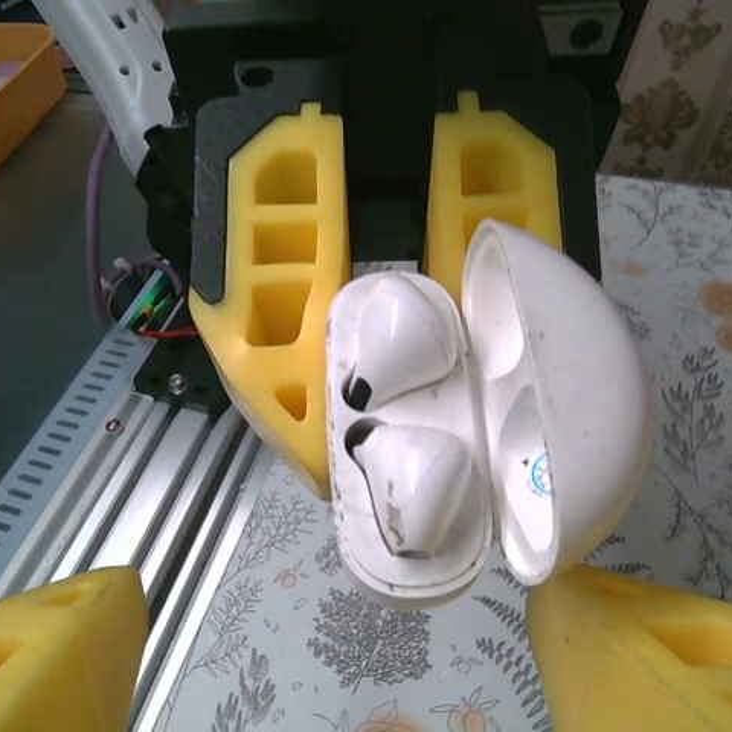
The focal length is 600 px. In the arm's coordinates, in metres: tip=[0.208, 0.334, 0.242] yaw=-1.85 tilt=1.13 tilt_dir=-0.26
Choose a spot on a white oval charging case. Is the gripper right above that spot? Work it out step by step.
White oval charging case: at (543, 395)
Where the gripper would land: (336, 592)
Error right in the image ≈ 0.024 m
Error up in the image ≈ 0.006 m
Image right, in the arm's axes = (cos(yaw), sin(yaw)) = (cos(-1.85), sin(-1.85)) = (-0.276, -0.961)
Image up, in the arm's axes = (-sin(yaw), cos(yaw)) = (0.961, -0.276)
Move = error right * image right + error up * image up = 0.024 * (-0.276, -0.961) + 0.006 * (0.961, -0.276) = (-0.001, -0.025) m
New position = tip + move = (0.208, 0.334) + (-0.001, -0.025) = (0.207, 0.309) m
Length of the move = sqrt((-0.001)^2 + (-0.025)^2) = 0.025 m
Lined up (within 0.02 m)? 0.025 >= 0.02, so no
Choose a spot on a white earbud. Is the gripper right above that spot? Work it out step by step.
White earbud: at (407, 336)
Where the gripper would land: (336, 592)
Error right in the image ≈ 0.012 m
Error up in the image ≈ 0.021 m
Image right, in the arm's axes = (cos(yaw), sin(yaw)) = (cos(-1.85), sin(-1.85)) = (-0.276, -0.961)
Image up, in the arm's axes = (-sin(yaw), cos(yaw)) = (0.961, -0.276)
Move = error right * image right + error up * image up = 0.012 * (-0.276, -0.961) + 0.021 * (0.961, -0.276) = (0.017, -0.017) m
New position = tip + move = (0.208, 0.334) + (0.017, -0.017) = (0.225, 0.317) m
Length of the move = sqrt(0.017^2 + (-0.017)^2) = 0.024 m
Lined up (within 0.02 m)? 0.024 >= 0.02, so no
